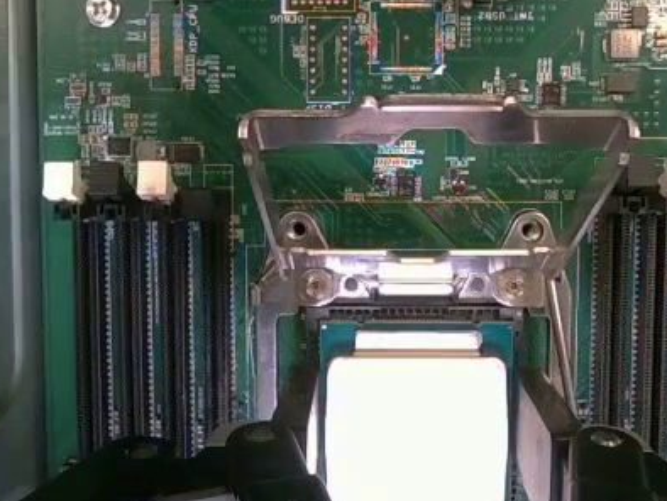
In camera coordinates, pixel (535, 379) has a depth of six inches.
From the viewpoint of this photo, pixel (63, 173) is six inches away.
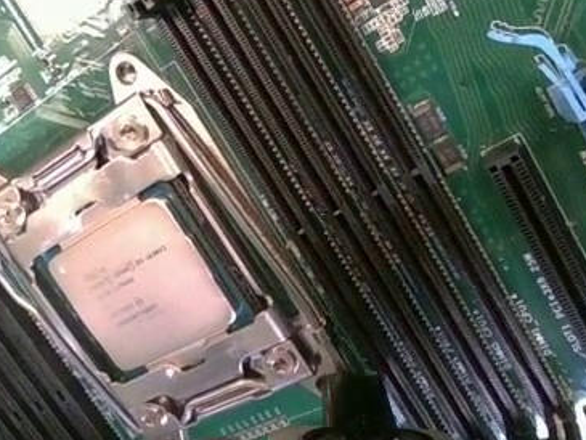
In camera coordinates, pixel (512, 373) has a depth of six inches.
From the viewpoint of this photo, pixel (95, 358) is seven inches away.
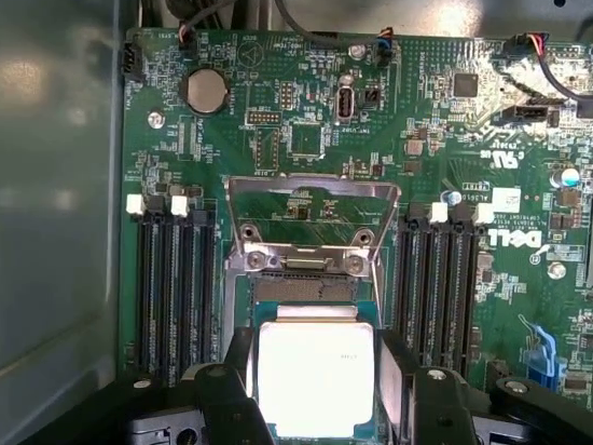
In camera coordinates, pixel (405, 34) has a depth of eight inches.
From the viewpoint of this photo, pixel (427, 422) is three inches away.
